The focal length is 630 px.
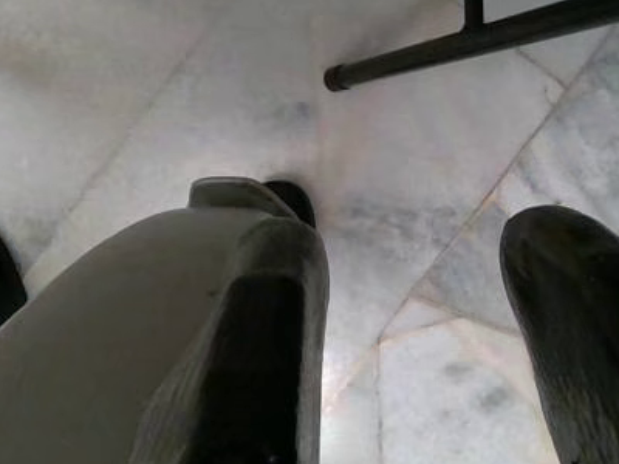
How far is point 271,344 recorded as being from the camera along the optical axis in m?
0.066

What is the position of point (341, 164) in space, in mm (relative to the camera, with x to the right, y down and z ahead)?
(32, -68, 627)

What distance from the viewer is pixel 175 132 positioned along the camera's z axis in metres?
0.622

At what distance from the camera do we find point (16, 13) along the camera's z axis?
1.986 feet

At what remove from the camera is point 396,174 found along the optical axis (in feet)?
2.061

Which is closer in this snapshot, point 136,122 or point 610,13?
point 610,13

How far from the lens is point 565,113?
24.46 inches

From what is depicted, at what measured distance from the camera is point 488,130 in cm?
62.3

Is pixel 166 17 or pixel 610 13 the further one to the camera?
pixel 166 17

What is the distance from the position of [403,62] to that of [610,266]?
0.458 meters

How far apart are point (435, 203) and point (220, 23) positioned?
27.8 centimetres

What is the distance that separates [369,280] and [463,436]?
0.195 meters

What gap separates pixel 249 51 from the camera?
612 millimetres

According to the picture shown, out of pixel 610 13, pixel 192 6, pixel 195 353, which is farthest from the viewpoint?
pixel 192 6

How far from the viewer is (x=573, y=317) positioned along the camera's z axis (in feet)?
0.244

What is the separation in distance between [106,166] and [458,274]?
371 millimetres

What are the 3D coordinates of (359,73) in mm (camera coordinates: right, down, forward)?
(46, -145, 566)

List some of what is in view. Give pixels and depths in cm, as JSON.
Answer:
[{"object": "floor tiles", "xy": [73, 28], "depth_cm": 60.7}, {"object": "chair leg", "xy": [567, 19], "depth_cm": 36.5}]
